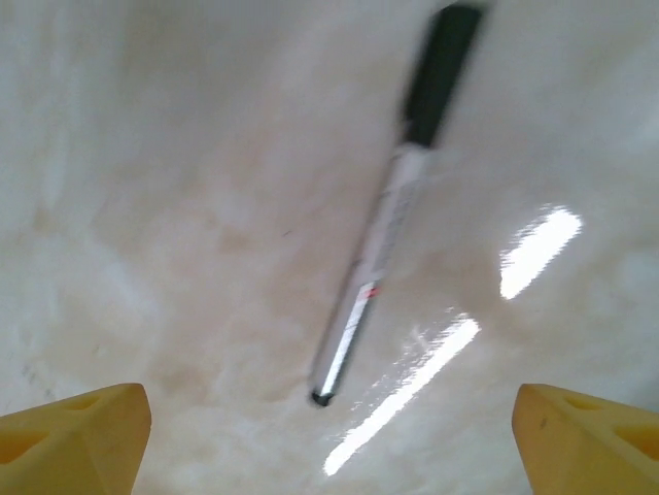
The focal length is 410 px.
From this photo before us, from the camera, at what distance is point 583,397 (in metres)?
0.08

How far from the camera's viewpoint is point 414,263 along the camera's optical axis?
141 millimetres

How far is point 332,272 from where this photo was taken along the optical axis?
147 mm

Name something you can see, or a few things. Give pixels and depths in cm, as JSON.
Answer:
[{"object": "pen", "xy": [383, 242], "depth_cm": 14.1}]

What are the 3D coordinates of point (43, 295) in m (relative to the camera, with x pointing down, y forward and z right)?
(0.018, 0.169, -0.121)

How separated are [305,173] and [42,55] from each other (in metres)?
0.10

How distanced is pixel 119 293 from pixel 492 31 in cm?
16.3

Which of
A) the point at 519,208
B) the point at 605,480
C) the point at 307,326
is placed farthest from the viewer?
the point at 307,326

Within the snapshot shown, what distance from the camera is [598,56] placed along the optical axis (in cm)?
11.7

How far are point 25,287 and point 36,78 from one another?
8.4 cm

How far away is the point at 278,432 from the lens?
0.17 meters

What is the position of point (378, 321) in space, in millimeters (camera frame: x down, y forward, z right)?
(25, 150, 18)

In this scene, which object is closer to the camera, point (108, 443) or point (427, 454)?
point (108, 443)

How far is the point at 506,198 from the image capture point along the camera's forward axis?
0.13 meters

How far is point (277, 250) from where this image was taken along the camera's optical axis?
148mm

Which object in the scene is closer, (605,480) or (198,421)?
(605,480)

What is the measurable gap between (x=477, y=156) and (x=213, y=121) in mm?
89

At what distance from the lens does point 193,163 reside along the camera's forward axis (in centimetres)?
14.4
